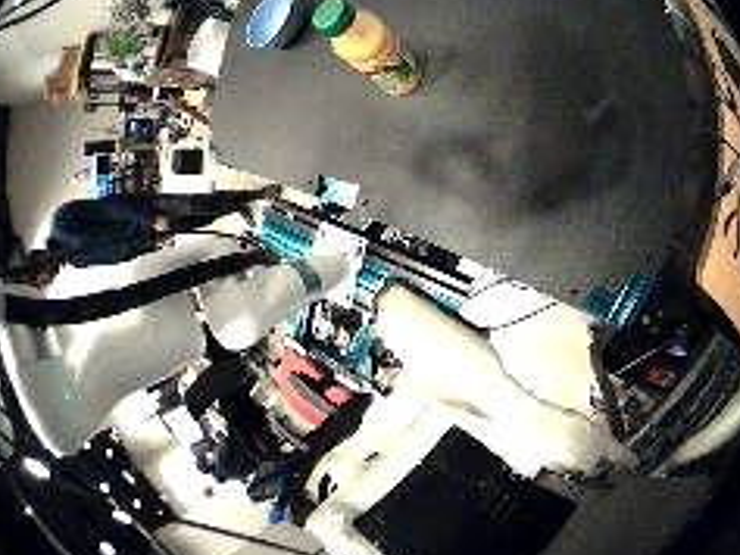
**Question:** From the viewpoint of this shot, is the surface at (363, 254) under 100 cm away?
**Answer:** Yes.

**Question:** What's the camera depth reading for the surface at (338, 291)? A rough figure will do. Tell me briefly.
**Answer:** 62 cm.

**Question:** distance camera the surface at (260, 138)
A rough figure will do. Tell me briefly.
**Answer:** Estimated at 50 cm.

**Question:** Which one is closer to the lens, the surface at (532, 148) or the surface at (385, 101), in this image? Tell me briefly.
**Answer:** Looks like the surface at (532, 148).

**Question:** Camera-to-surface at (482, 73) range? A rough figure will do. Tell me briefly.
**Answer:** 25 cm or so.

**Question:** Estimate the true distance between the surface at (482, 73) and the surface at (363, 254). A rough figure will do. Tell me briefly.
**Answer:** Roughly 43 cm in a straight line.

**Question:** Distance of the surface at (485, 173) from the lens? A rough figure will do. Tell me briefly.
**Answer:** Around 30 cm.

